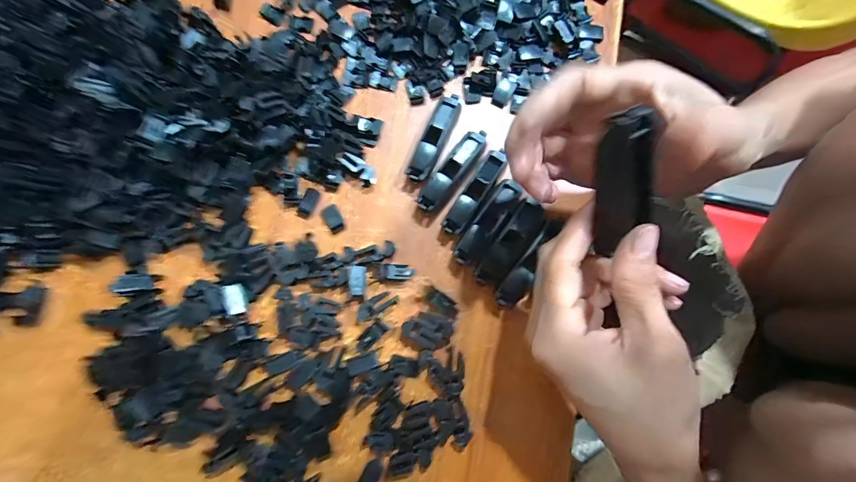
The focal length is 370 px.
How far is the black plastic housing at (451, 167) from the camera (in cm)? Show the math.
Edge pixels: (484, 132), (422, 209)
True size ≈ 7.0 cm
Apparent size = √((484 − 422)² + (209 − 132)²) = 99 px
Distance from the camera = focal length × true size / apparent size = 370 × 7.0 / 99 = 26.2 cm
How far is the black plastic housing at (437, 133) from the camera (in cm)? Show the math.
Edge pixels: (454, 95), (412, 181)
True size ≈ 6.8 cm
Apparent size = √((454 − 412)² + (181 − 95)²) = 96 px
Distance from the camera = focal length × true size / apparent size = 370 × 6.8 / 96 = 26.2 cm
